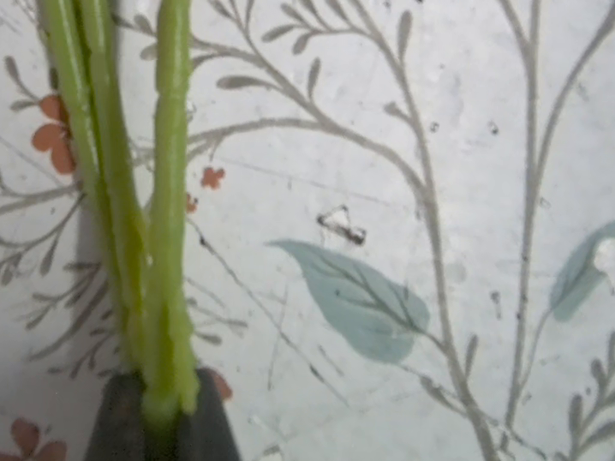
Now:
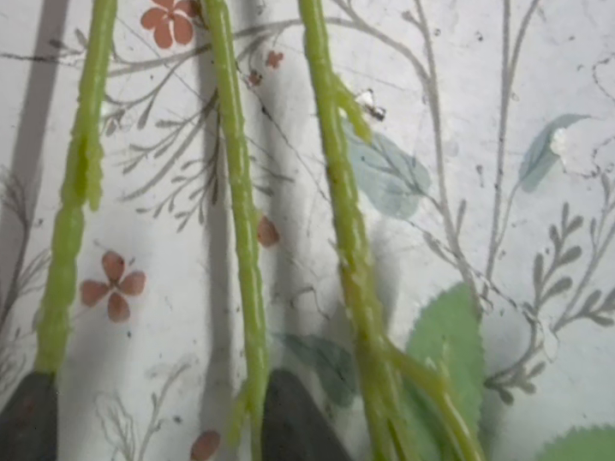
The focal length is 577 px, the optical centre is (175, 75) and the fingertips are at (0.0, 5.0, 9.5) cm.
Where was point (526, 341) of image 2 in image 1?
out of view
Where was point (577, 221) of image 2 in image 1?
out of view
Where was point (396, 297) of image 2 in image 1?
[387, 455]
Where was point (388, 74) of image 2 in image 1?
[368, 186]
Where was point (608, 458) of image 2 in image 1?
out of view
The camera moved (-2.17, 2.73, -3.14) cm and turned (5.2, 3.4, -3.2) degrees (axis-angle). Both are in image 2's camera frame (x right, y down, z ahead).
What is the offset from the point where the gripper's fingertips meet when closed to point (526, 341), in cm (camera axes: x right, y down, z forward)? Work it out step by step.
Match in image 1: out of view, so can't triangulate
Estimated depth ~ 13.3 cm
Right of the camera ~ 8.2 cm
Down from the camera ~ 5.8 cm
From the fingertips = (right, down, depth) - fingertips = (8.2, 5.8, 13.3) - (0.0, 5.0, 9.5) = (8.2, 0.8, 3.8) cm
Between the fingers? no
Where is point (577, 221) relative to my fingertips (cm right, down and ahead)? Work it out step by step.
Match in image 1: out of view, so can't triangulate
Estimated depth ~ 13.2 cm
Right of the camera ~ 9.3 cm
Down from the camera ~ 3.1 cm
From the fingertips = (right, down, depth) - fingertips = (9.3, 3.1, 13.2) - (0.0, 5.0, 9.5) = (9.3, -1.9, 3.7) cm
Between the fingers? no
